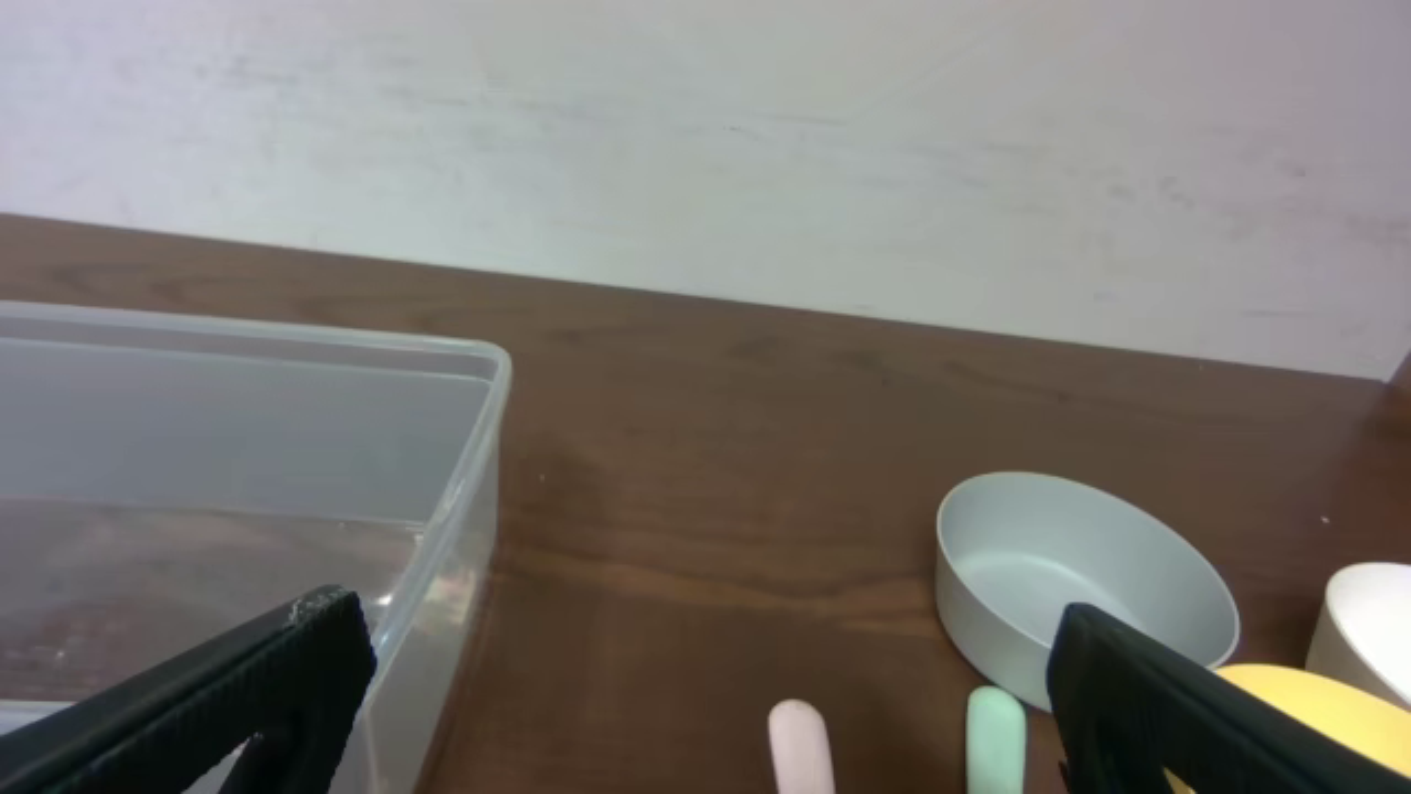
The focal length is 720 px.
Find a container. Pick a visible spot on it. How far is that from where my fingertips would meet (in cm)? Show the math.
Where the fingertips would meet: at (697, 657), depth ≈ 9.5 cm
Container: at (1050, 543), depth ≈ 35.7 cm
Ahead = object depth - fingertip depth = 35.7 - 9.5 = 26.2 cm
Right of the fingertips ≈ 17.7 cm
Down from the fingertips ≈ 4.0 cm
Distance = sqrt(ahead^2 + right^2 + down^2) = sqrt(26.2^2 + 17.7^2 + 4.0^2) = 31.9 cm
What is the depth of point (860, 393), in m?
0.502
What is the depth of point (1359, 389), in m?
0.577
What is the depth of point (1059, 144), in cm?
51.8
